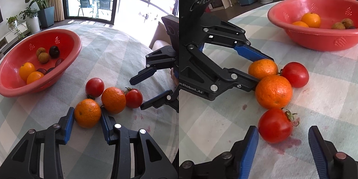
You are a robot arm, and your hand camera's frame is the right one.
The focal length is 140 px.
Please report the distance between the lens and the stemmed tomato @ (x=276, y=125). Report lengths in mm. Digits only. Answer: 119
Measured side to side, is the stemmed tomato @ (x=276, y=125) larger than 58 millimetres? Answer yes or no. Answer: No.
